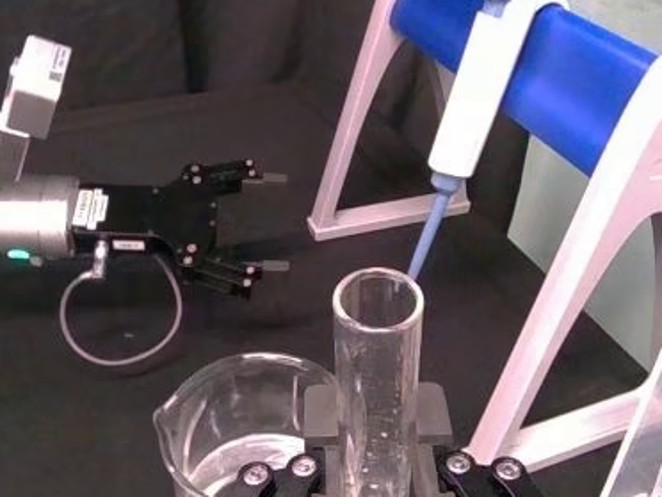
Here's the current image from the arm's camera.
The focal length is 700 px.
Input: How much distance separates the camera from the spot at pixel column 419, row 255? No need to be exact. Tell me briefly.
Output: Looking through the camera, the spot at pixel column 419, row 255 is about 49 centimetres away.
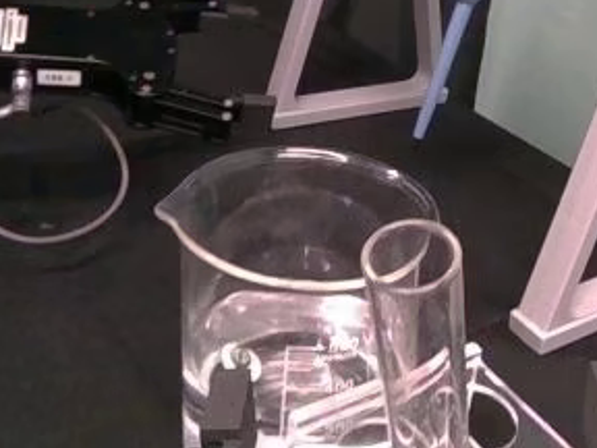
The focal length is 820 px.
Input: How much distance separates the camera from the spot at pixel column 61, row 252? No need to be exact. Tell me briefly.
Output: Looking through the camera, the spot at pixel column 61, row 252 is about 47 centimetres away.
